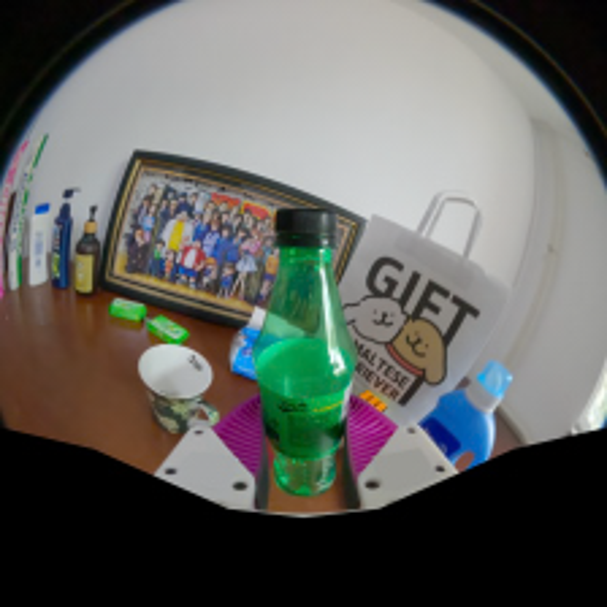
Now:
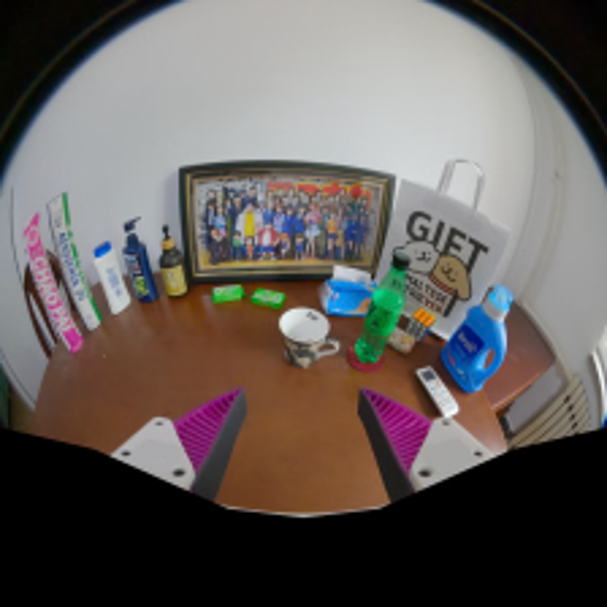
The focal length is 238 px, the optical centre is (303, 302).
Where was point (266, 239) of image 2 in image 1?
[190, 260]
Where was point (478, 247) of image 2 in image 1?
[464, 310]
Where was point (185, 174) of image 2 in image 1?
[136, 160]
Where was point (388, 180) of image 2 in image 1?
[357, 223]
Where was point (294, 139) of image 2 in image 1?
[260, 154]
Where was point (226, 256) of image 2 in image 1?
[142, 266]
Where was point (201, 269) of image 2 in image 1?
[115, 274]
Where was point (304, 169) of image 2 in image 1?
[258, 185]
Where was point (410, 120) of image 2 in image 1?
[399, 166]
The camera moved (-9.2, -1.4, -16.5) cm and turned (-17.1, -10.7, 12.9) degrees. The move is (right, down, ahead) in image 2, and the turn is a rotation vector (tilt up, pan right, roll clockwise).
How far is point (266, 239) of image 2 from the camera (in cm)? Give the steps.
Match in image 1: (190, 260)
Lens distortion: too large to triangulate
Depth by eye ≈ 65.3 cm
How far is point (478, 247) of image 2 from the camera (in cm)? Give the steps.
Match in image 1: (464, 310)
Lens distortion: too large to triangulate
Depth by eye ≈ 41.4 cm
